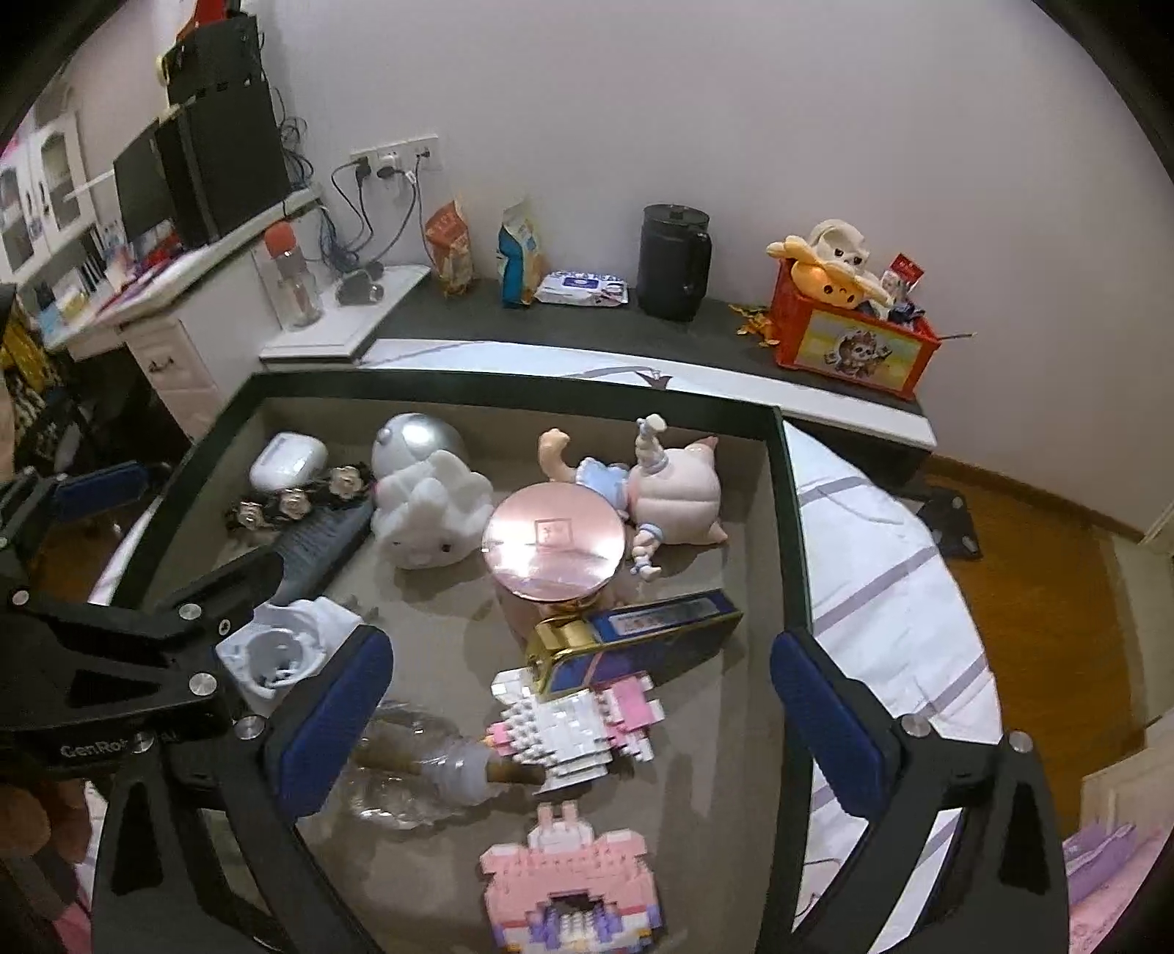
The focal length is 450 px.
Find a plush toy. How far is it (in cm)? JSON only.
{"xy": [434, 508], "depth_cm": 15.8}
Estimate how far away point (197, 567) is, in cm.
17.4
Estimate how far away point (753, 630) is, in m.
0.162
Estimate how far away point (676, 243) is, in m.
0.723
